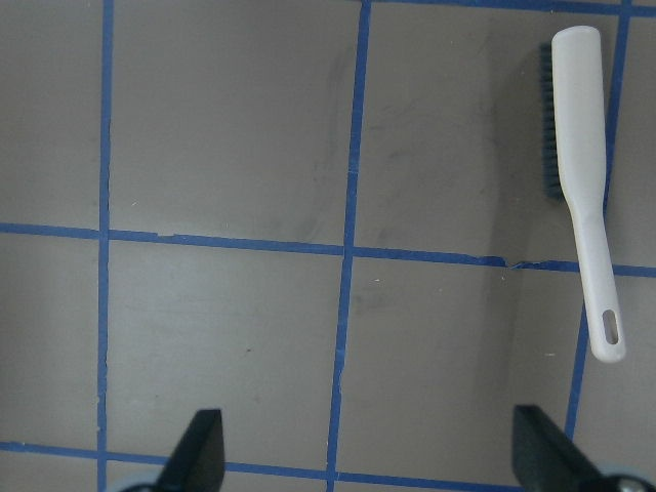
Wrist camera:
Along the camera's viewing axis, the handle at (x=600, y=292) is 0.385 meters out.
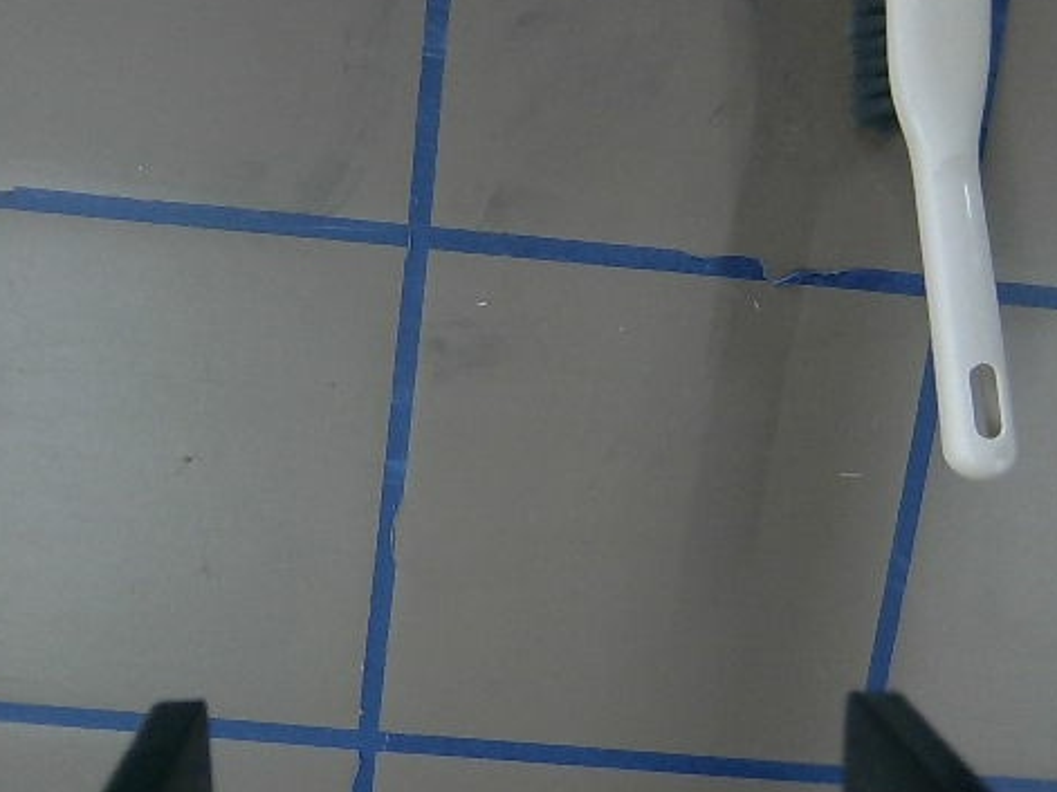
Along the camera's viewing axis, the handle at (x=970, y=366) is 0.386 meters out.
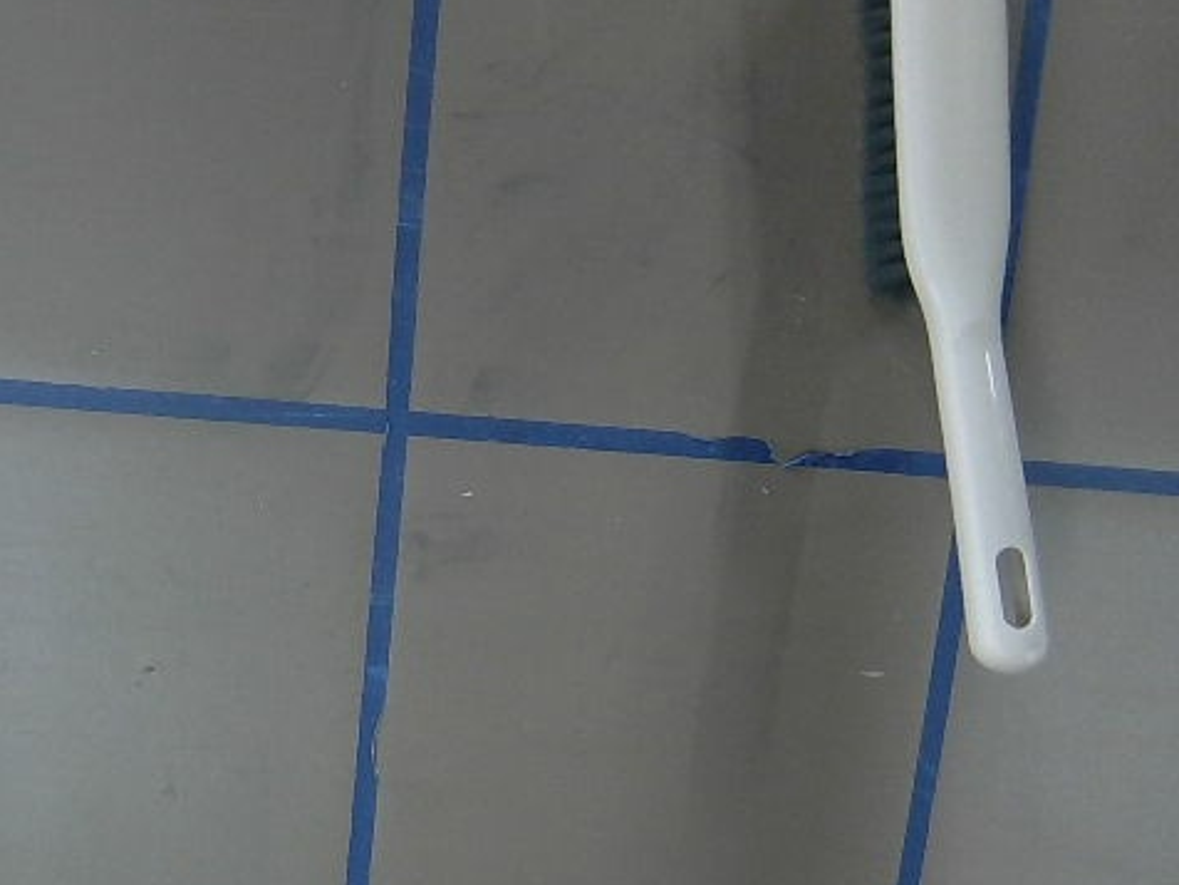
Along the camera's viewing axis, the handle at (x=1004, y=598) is 0.397 meters out.
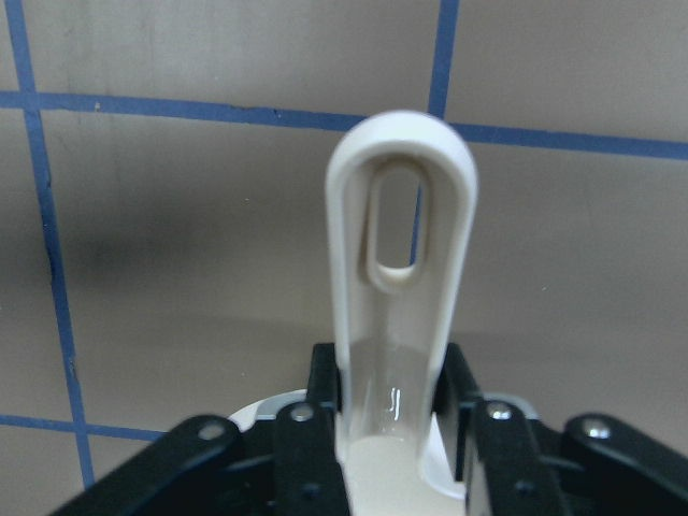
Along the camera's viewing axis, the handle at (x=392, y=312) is 0.147 meters out.
